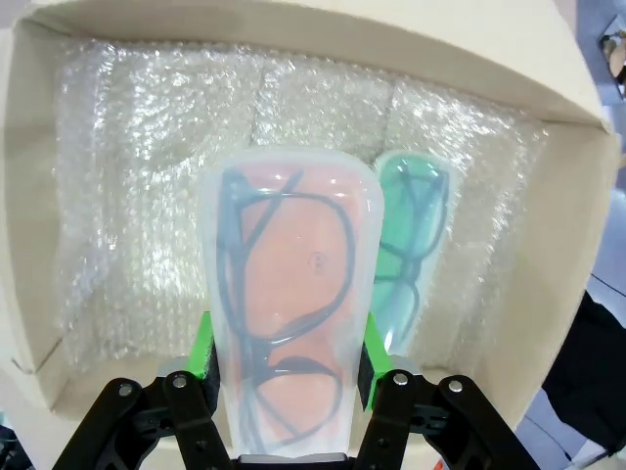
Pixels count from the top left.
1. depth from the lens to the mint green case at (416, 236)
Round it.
23 centimeters
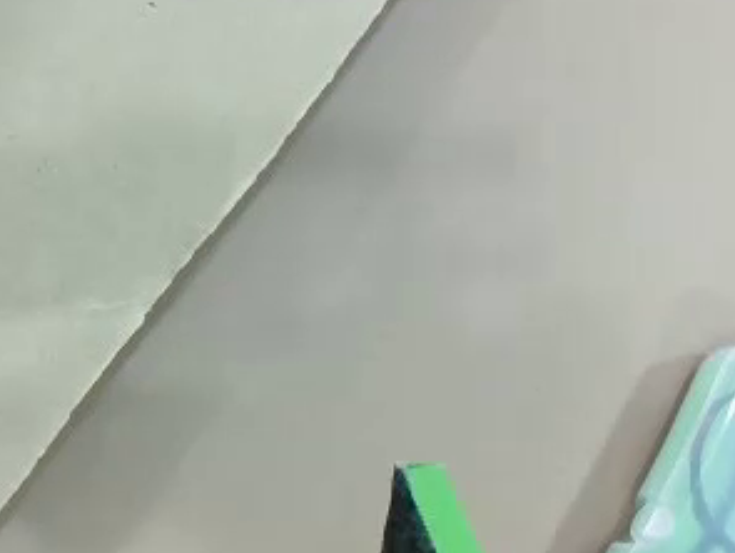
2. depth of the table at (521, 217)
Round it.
30 centimeters
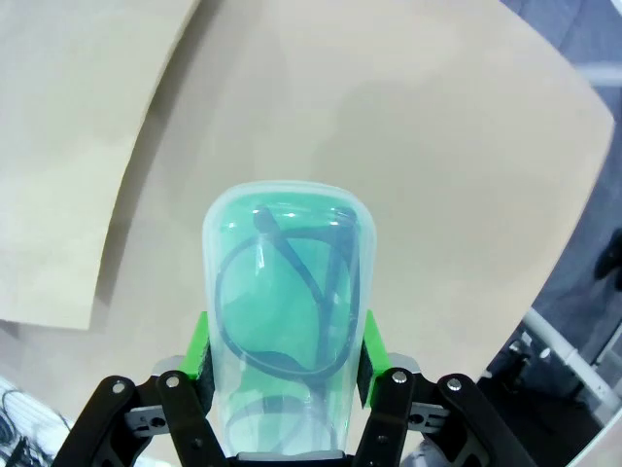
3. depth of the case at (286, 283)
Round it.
11 centimeters
